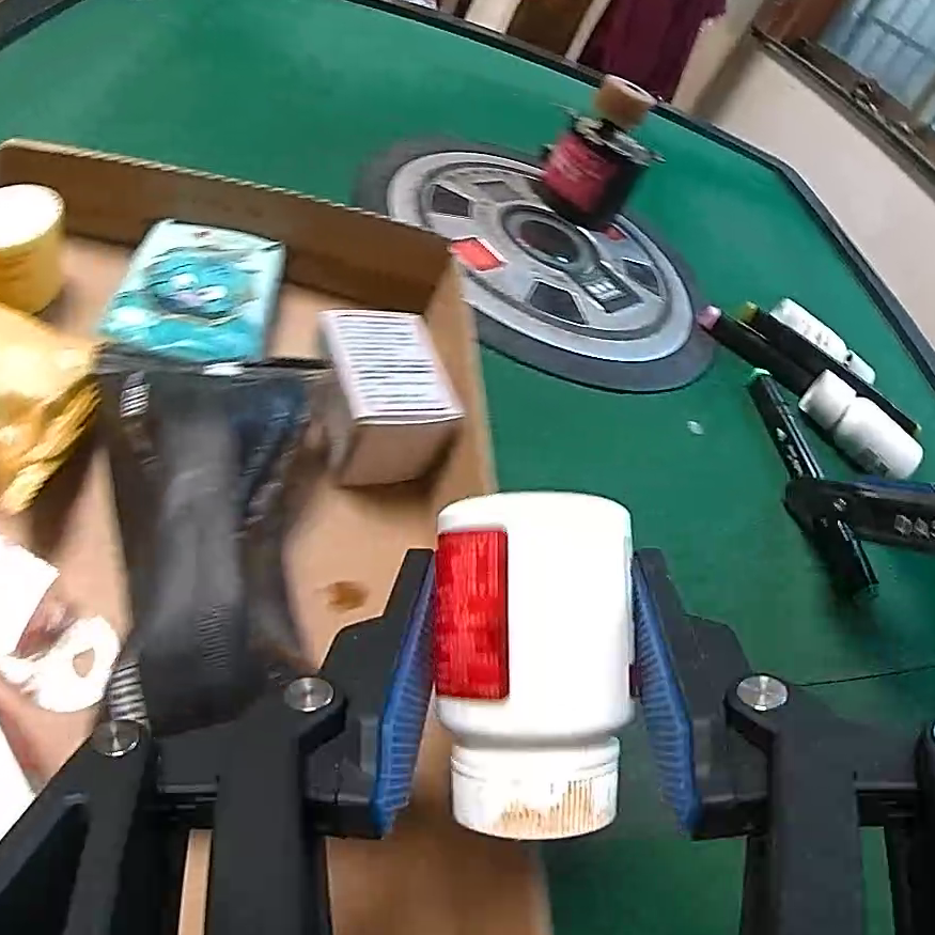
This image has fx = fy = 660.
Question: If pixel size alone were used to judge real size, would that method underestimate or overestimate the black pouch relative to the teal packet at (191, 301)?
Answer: Overestimate

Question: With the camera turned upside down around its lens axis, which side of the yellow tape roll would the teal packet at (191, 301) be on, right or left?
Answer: Left

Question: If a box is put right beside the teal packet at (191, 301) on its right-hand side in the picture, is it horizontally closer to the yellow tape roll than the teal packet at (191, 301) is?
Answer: No

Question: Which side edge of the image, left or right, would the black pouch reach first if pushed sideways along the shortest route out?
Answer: Left

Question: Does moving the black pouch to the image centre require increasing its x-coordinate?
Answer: Yes

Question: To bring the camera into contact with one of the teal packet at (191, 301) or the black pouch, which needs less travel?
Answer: The black pouch

